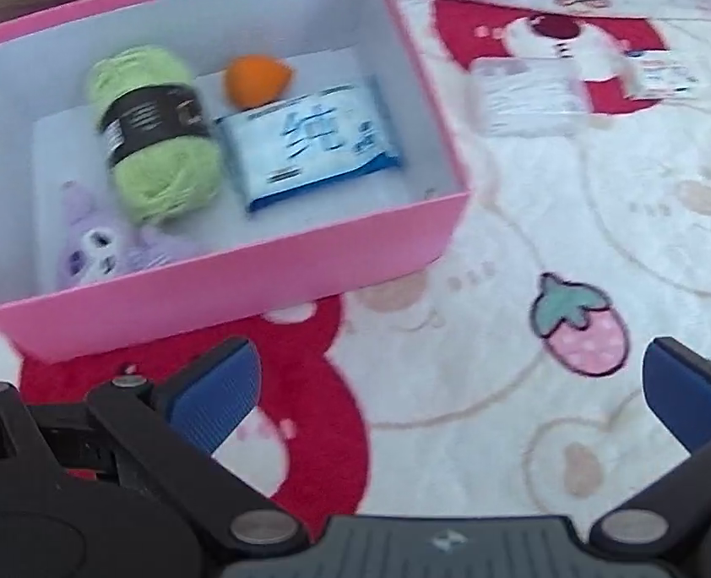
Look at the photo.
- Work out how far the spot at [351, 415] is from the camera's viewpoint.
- approx. 39.7 cm
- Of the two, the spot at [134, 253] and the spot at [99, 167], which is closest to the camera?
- the spot at [134, 253]
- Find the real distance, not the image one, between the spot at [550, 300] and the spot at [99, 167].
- approx. 34.6 cm
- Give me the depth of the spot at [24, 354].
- approx. 39.8 cm
